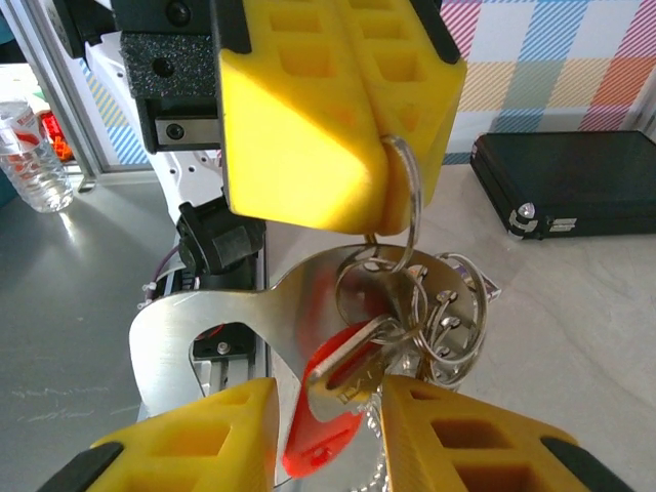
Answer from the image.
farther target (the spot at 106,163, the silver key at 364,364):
The spot at 106,163.
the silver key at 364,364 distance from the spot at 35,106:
0.974 m.
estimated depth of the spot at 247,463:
0.063 m.
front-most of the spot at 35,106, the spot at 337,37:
The spot at 337,37.
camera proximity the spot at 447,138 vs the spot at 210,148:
The spot at 447,138.
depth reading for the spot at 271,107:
0.070 m.
